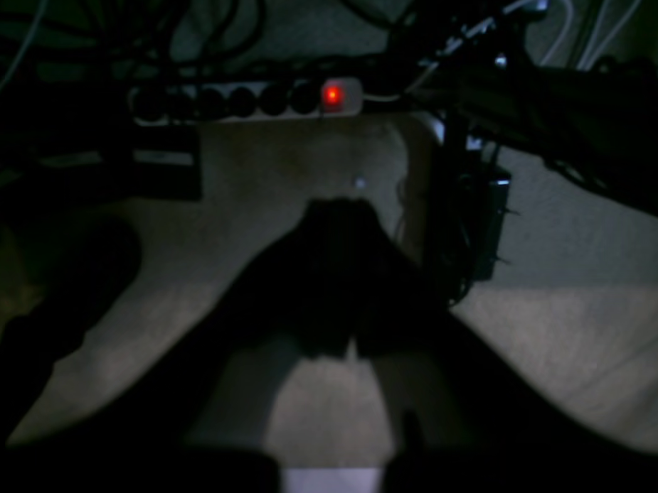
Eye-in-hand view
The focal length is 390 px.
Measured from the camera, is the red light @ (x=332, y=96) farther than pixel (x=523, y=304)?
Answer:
No
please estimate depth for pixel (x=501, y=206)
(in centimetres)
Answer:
60.9
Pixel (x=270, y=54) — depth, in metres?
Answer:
0.558
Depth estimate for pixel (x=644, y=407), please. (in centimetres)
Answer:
91.5
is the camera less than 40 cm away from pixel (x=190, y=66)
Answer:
No
